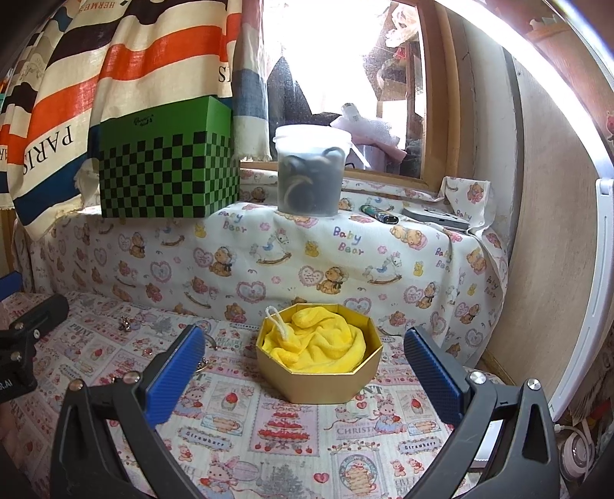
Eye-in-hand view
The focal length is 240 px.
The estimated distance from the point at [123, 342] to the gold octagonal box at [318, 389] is 23.4 centimeters.
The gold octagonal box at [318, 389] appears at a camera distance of 17.4 centimeters.
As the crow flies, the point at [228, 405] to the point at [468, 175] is 48.0 centimeters.
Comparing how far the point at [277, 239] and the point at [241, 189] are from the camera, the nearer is the point at [277, 239].
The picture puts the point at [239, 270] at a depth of 27.1 centimeters.
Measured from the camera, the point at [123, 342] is 20.9 centimeters away.
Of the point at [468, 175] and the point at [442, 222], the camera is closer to the point at [442, 222].
